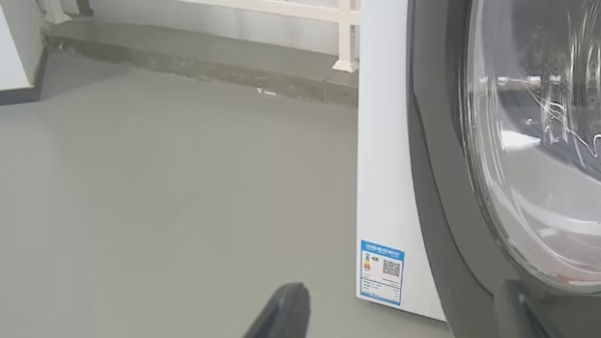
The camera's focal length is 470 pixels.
Q: I want to know how far the spot at pixel 260,190 is from the camera. Answer in cm. No need to be exact.
A: 98 centimeters
Q: quick q: the spot at pixel 232,81 farther from cam than the spot at pixel 66,156? True or false?
A: true
Q: Which lies at a shorter distance from the camera: the spot at pixel 191,329 or the spot at pixel 217,80?
A: the spot at pixel 191,329
Q: Please tell me whether the spot at pixel 153,137 or the spot at pixel 347,108 is farther from the camera.
A: the spot at pixel 347,108
Q: How far is the spot at pixel 153,137 from the spot at pixel 347,108? Answer in cm. No need to be exact.
A: 50 centimeters
